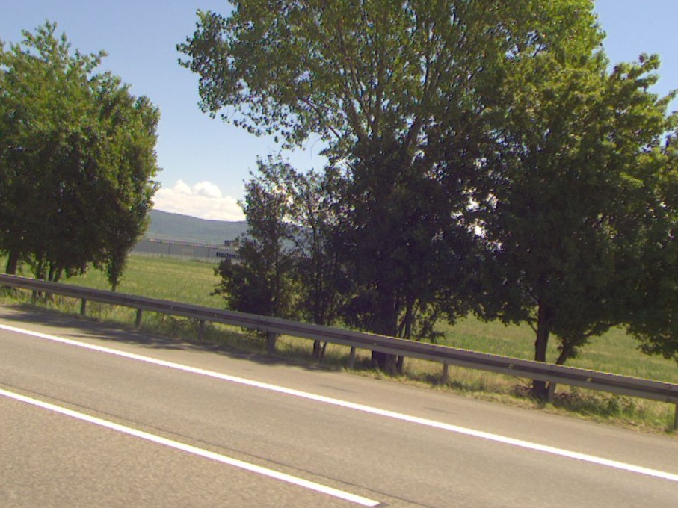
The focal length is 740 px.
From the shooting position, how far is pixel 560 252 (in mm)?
17299

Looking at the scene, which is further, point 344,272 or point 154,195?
point 154,195

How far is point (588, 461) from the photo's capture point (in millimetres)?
8516

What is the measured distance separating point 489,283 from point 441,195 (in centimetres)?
290

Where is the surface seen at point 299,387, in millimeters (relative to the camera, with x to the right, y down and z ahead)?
(-593, 1933, 10992)

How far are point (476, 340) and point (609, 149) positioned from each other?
98.6ft

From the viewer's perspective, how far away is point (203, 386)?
9882 mm

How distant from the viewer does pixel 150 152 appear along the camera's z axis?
89.3 ft

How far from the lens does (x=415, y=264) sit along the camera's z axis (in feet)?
59.1

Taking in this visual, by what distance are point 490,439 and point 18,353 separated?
22.0ft

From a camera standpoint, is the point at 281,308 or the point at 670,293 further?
the point at 281,308

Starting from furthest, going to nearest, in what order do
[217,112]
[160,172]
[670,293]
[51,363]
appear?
1. [160,172]
2. [217,112]
3. [670,293]
4. [51,363]

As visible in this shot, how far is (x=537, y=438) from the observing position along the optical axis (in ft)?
30.4

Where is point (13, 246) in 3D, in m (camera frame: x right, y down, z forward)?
(-11.91, -0.26, 26.80)

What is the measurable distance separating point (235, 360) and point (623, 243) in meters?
8.85

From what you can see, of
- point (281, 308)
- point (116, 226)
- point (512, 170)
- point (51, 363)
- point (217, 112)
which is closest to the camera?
point (51, 363)

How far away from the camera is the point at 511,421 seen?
405 inches

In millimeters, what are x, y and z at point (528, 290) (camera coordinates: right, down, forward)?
(4989, 925, 19449)

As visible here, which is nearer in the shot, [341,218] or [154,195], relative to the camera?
[341,218]

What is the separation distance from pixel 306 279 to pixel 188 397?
1155cm

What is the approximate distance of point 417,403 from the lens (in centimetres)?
1095

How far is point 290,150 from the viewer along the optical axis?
19.6m

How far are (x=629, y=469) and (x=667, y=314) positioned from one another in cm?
850
